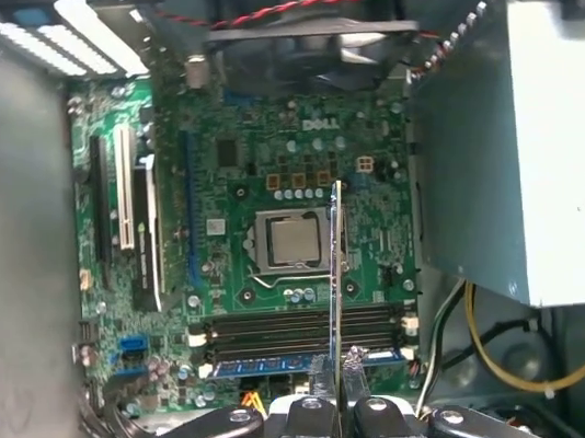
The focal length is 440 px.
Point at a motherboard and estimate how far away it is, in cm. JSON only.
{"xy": [234, 154], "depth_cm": 31.8}
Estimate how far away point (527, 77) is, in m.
0.183
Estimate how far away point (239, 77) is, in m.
0.244
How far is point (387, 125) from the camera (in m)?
0.322
